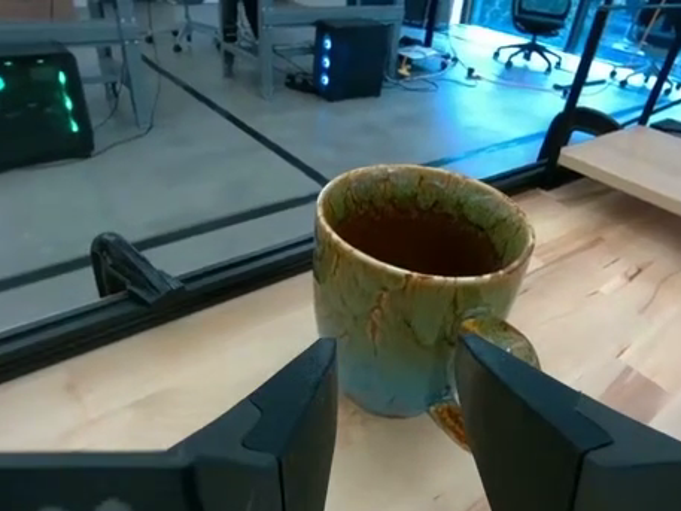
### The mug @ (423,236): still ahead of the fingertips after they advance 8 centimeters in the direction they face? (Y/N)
Y

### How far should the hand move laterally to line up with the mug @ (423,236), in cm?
2.9 centimeters to the right.

